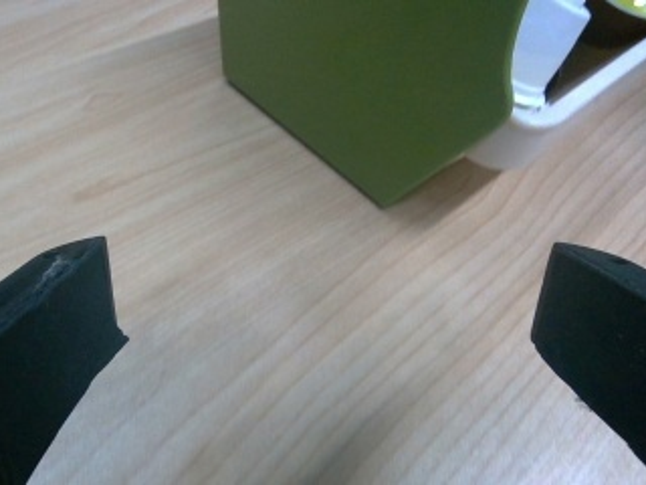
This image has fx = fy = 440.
the green box at pixel [370, 83] to the spot at pixel [386, 261] straight line (metres): 0.067
the green box at pixel [370, 83] depth value (metres): 0.157
the spot at pixel [475, 55]–the spot at pixel [235, 292] distance (metres): 0.108
d_depth(the spot at pixel [435, 352], the spot at pixel [475, 55]) (metres): 0.033
